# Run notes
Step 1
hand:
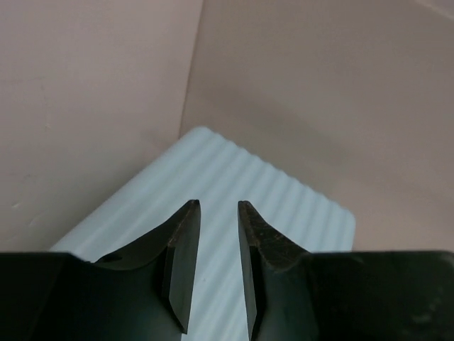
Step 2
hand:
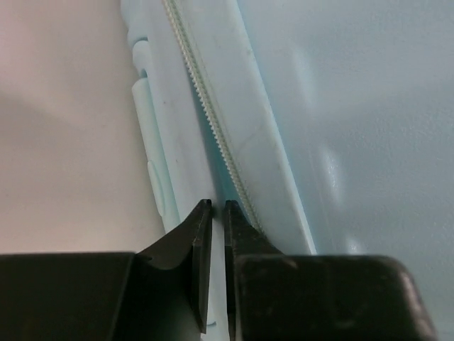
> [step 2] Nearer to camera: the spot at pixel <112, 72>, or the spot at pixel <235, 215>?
The spot at pixel <235, 215>, it seems.
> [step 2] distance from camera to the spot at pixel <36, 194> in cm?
The spot at pixel <36, 194> sits about 16.1 centimetres away.
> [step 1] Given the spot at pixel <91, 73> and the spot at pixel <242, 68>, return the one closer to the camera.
The spot at pixel <91, 73>.
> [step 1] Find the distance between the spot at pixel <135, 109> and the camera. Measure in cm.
It's about 55.9 centimetres away.
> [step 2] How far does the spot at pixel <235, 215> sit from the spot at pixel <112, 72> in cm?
It comes to 16.5 centimetres.
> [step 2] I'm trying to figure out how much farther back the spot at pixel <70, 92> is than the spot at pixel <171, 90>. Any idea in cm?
About 3.1 centimetres further away.
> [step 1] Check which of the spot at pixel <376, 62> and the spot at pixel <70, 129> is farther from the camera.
The spot at pixel <376, 62>, I'd say.
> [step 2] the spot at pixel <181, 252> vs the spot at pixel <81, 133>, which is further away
The more distant is the spot at pixel <81, 133>.
